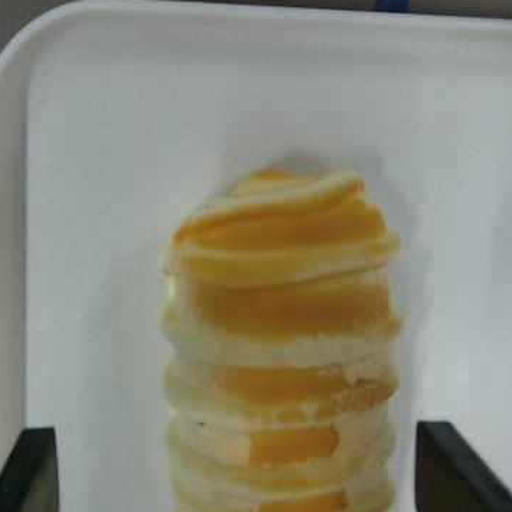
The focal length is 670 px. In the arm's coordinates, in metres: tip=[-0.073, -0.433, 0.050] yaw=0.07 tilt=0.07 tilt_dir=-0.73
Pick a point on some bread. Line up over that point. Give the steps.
Bread: at (280, 332)
Where the gripper would land: (227, 423)
Gap right in the picture ~ 0.014 m
Gap up in the picture ~ 0.024 m
Picture right, in the arm's axes = (cos(yaw), sin(yaw)) = (cos(0.07), sin(0.07)) = (0.998, 0.070)
Picture up, in the arm's axes = (-sin(yaw), cos(yaw)) = (-0.070, 0.998)
Move = gap right * picture right + gap up * picture up = 0.014 * (0.998, 0.070) + 0.024 * (-0.070, 0.998) = (0.012, 0.025) m
New position = tip + move = (-0.073, -0.433) + (0.012, 0.025) = (-0.061, -0.408) m
Distance to move = sqrt(0.012**2 + 0.025**2) = 0.028 m
Lined up already (within 0.02 m)? 0.028 >= 0.02, so no
